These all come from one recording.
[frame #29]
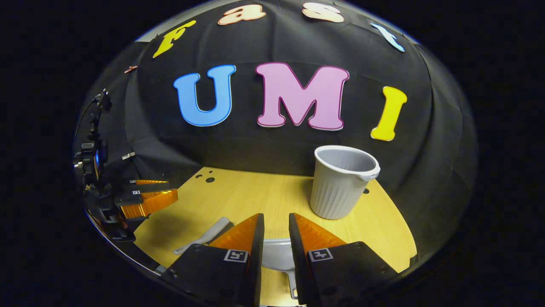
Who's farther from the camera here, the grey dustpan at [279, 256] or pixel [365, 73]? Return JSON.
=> {"answer": "pixel [365, 73]"}
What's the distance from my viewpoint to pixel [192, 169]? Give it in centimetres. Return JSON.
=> {"answer_cm": 71.7}
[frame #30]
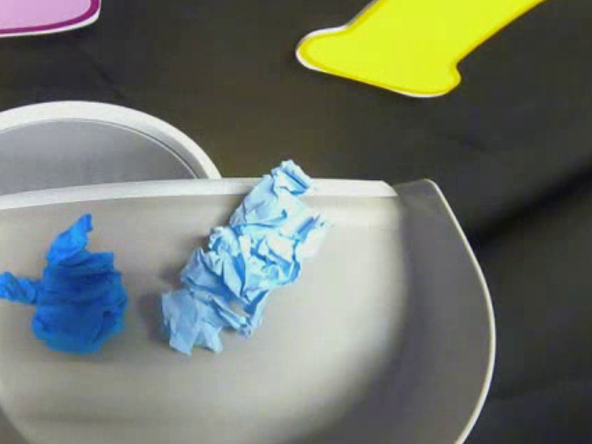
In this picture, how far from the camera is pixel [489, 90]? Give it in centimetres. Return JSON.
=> {"answer_cm": 32.1}
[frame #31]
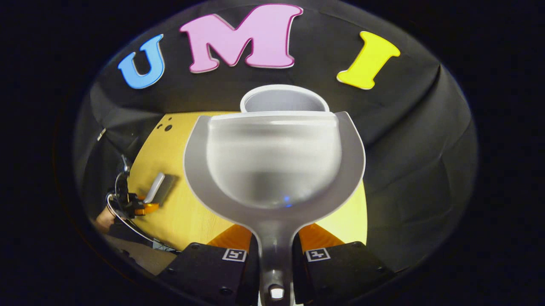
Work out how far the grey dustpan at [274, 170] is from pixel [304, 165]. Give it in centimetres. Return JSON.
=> {"answer_cm": 3.6}
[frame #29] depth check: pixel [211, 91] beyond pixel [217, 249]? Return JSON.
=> {"answer": true}
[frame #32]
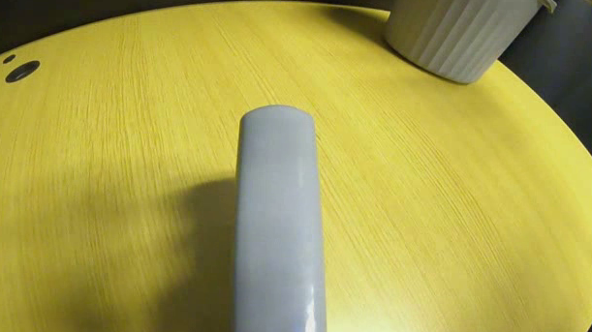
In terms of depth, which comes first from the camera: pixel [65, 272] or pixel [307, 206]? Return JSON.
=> {"answer": "pixel [307, 206]"}
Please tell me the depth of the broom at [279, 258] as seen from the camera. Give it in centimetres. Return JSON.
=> {"answer_cm": 10.0}
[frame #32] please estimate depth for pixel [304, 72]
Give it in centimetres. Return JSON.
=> {"answer_cm": 28.0}
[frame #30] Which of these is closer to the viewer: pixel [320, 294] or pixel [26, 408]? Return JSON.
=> {"answer": "pixel [26, 408]"}
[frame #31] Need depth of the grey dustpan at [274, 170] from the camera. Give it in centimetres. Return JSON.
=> {"answer_cm": 15.8}
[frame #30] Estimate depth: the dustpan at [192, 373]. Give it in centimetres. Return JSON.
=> {"answer_cm": 14.3}
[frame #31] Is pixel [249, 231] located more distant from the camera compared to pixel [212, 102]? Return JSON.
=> {"answer": false}
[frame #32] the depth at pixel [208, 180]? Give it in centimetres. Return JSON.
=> {"answer_cm": 19.1}
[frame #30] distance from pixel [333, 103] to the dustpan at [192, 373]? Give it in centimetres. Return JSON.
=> {"answer_cm": 26.6}
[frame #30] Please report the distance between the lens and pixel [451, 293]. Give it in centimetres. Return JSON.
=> {"answer_cm": 15.6}
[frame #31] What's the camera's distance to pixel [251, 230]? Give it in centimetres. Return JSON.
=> {"answer_cm": 9.6}
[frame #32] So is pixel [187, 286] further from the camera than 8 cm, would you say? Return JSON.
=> {"answer": true}
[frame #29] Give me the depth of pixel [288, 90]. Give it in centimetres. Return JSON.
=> {"answer_cm": 43.3}
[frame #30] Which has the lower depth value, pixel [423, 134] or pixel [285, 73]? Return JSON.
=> {"answer": "pixel [285, 73]"}
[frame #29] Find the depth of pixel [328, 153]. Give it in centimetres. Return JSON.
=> {"answer_cm": 46.4}
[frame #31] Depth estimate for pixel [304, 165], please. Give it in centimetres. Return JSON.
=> {"answer_cm": 15.7}
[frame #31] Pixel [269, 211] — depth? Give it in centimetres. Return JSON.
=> {"answer_cm": 13.3}
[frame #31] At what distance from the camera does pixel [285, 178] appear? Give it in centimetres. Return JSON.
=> {"answer_cm": 15.4}
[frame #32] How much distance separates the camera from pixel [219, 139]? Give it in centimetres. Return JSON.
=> {"answer_cm": 21.3}
